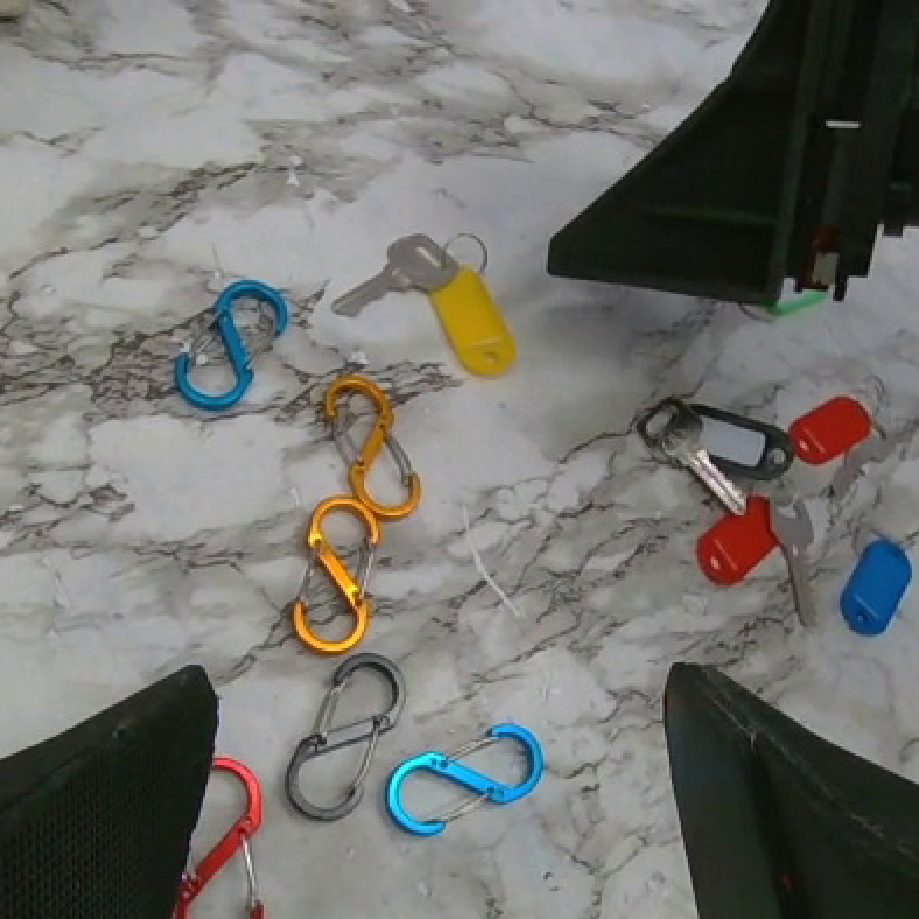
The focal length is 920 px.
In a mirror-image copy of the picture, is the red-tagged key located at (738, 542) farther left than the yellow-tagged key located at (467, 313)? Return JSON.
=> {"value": "yes"}
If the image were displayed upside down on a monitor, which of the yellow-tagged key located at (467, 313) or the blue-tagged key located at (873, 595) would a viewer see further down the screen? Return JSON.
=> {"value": "the yellow-tagged key"}
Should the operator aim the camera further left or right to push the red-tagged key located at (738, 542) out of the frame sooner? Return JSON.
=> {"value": "left"}
